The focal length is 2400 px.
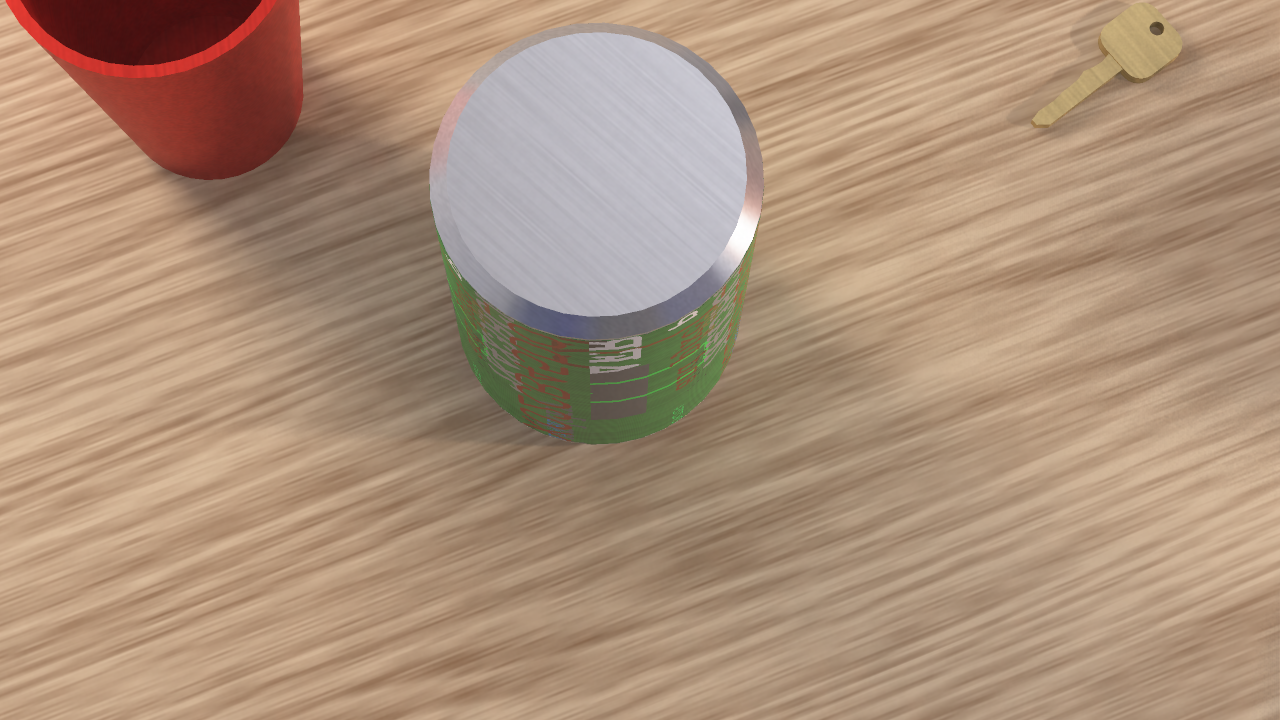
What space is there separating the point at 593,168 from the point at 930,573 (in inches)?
6.16

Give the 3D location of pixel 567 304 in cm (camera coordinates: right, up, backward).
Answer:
(-1.6, 1.2, -51.9)

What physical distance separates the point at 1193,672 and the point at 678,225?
19.2 cm

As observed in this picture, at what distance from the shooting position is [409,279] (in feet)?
2.082

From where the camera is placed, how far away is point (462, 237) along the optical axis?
0.523 metres

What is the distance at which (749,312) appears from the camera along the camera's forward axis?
0.634 m

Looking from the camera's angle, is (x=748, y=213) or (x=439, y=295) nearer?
(x=748, y=213)

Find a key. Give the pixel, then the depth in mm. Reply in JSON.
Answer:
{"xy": [1122, 56], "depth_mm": 650}

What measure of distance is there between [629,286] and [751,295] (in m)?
0.119

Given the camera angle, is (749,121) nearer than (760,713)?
Yes

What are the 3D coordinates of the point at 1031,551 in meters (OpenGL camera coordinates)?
(0.101, -0.049, -0.618)

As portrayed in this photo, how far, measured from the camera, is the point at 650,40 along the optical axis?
0.536 metres

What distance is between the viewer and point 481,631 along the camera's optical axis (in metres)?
0.611

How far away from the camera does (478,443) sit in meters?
0.623

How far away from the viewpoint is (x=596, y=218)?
1.719 ft

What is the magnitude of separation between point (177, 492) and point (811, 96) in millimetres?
199

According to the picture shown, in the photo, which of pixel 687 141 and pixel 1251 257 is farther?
pixel 1251 257

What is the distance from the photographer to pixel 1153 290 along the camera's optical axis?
63.7 cm
